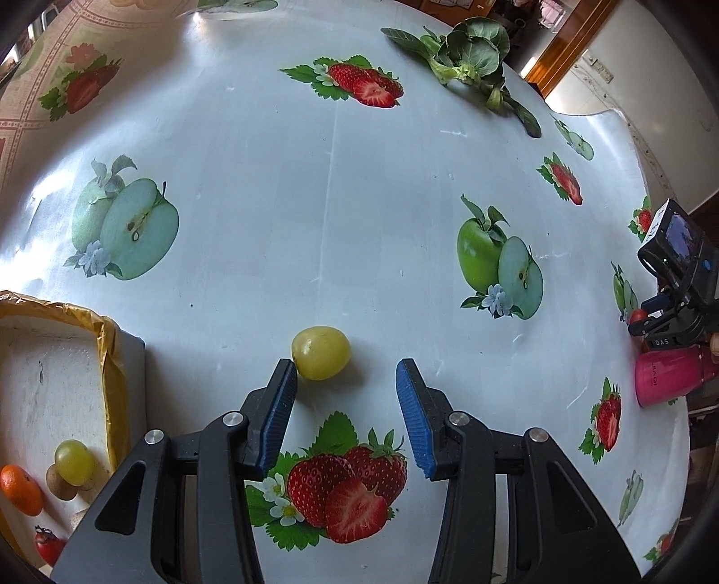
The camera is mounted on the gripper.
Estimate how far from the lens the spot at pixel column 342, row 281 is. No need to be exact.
Depth: 6 in.
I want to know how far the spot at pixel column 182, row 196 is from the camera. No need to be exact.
Roughly 5 in from the viewpoint.
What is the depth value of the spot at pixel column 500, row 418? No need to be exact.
The depth is 6 in.
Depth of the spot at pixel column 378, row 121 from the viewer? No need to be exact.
Close to 6 in.
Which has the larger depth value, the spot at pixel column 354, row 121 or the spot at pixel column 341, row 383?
Looks like the spot at pixel column 354, row 121.
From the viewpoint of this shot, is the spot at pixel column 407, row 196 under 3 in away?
no
